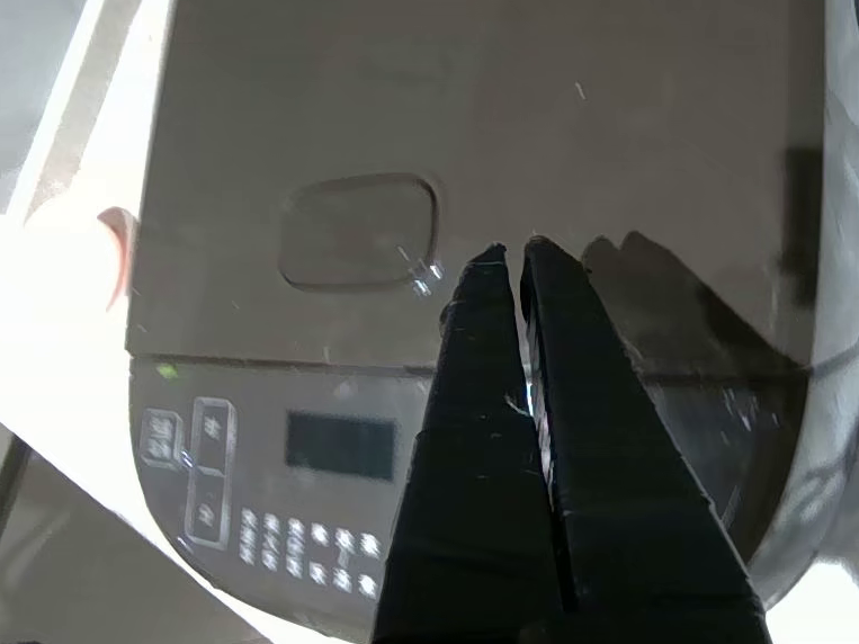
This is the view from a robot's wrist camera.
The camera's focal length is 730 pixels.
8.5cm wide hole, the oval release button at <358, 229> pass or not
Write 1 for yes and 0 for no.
1

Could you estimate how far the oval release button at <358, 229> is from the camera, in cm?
about 20.8cm

